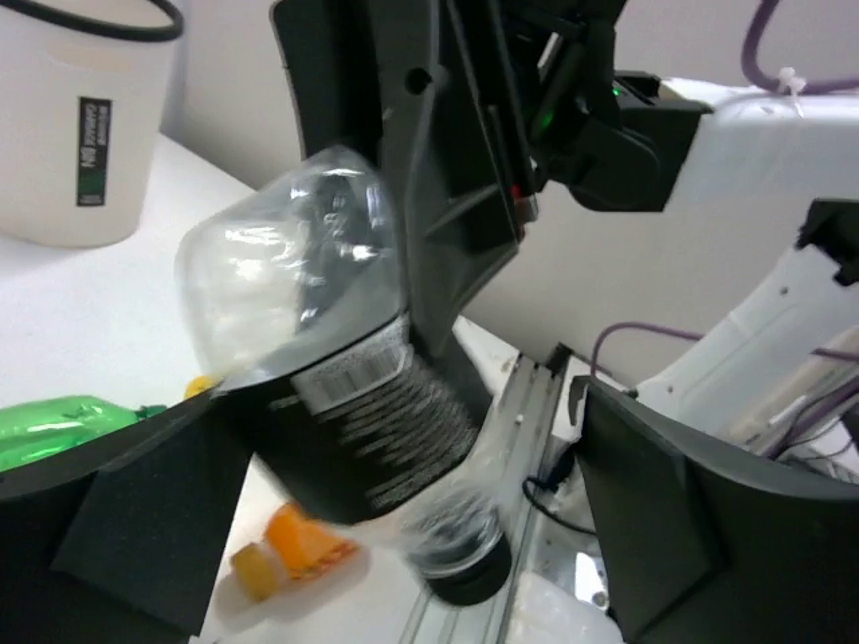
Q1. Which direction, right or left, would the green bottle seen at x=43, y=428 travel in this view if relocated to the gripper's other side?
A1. Right

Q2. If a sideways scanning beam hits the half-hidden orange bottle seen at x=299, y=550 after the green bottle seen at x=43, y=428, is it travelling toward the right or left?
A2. Right

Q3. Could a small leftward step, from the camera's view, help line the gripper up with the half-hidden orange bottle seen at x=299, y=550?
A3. Yes

